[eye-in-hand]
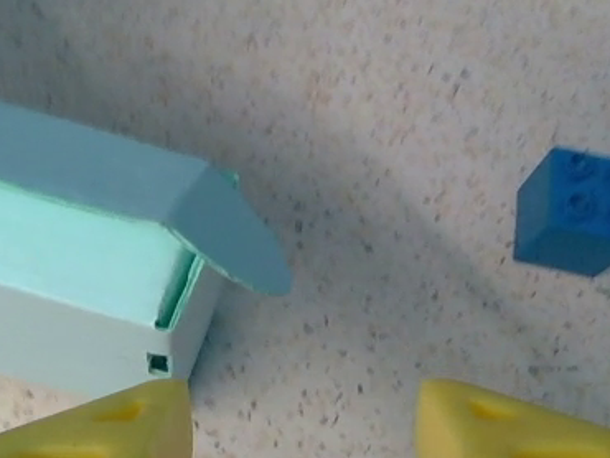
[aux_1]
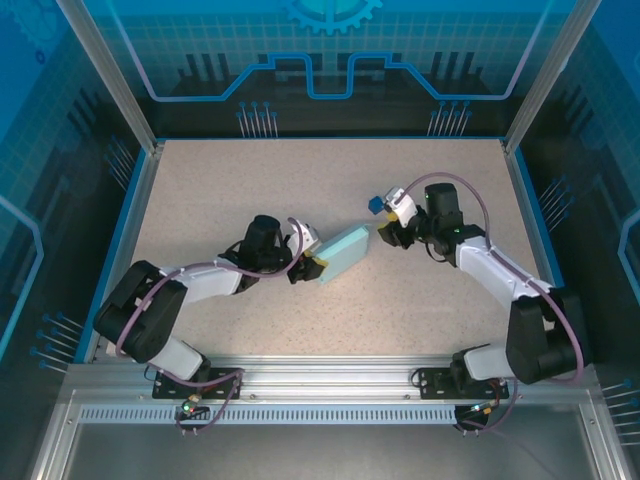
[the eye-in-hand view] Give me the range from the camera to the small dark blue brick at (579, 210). Approximately 220 mm.
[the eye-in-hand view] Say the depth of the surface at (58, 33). Approximately 283 mm.
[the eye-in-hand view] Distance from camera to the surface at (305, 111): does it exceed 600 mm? No.
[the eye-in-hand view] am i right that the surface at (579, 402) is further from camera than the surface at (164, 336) Yes.
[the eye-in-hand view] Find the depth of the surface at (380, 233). Approximately 256 mm.
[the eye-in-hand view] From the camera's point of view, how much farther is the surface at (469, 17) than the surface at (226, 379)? Approximately 67 mm.
